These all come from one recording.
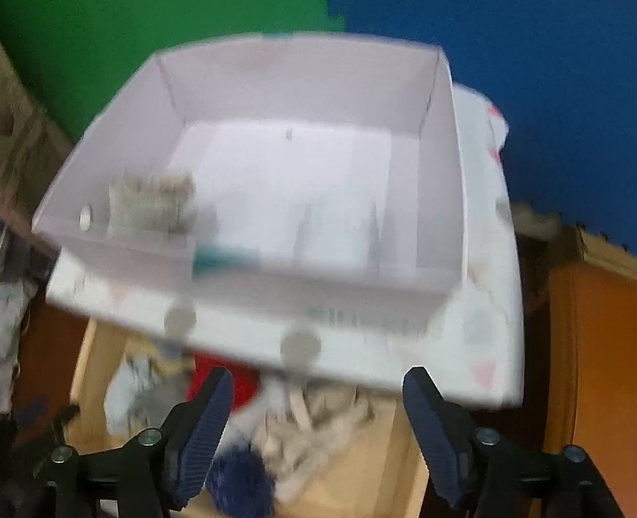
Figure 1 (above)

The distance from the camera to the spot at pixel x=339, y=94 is 309 mm.
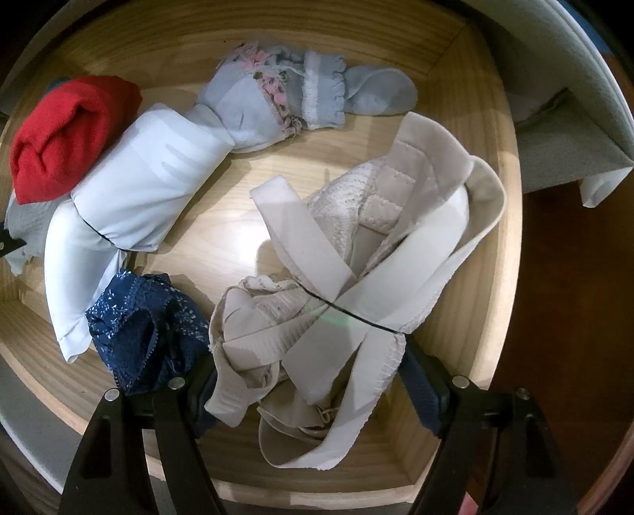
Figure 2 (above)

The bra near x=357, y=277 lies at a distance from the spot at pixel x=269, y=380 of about 51 mm.
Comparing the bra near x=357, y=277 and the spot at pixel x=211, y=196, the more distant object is the spot at pixel x=211, y=196.
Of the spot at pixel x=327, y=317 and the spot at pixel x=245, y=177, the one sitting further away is the spot at pixel x=245, y=177.
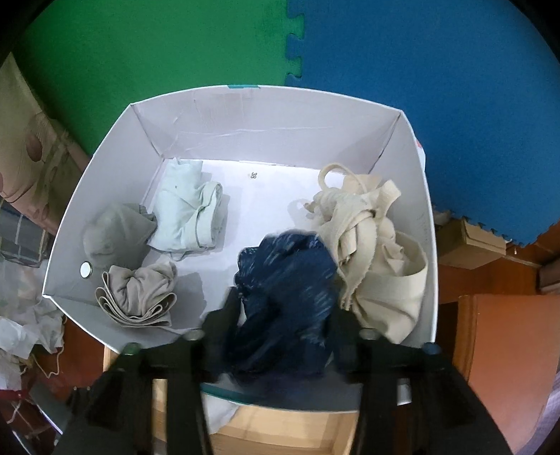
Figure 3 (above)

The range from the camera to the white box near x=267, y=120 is 206 mm.
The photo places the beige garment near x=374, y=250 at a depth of 111 mm.
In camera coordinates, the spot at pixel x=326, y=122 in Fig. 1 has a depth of 344 mm.
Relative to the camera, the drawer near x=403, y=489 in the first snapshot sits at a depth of 262 mm.
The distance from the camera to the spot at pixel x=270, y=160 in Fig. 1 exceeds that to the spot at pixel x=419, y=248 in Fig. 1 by 64 mm.
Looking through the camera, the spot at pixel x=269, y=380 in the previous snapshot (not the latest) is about 86 mm away.
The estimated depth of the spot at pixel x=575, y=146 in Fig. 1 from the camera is 390 mm.
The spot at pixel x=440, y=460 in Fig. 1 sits 68 mm from the camera.
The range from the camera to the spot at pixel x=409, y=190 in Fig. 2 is 80 mm.
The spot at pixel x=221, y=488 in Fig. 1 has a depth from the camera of 235 mm.
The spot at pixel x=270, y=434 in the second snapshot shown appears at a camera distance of 95 mm.
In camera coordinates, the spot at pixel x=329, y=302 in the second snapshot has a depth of 82 mm.
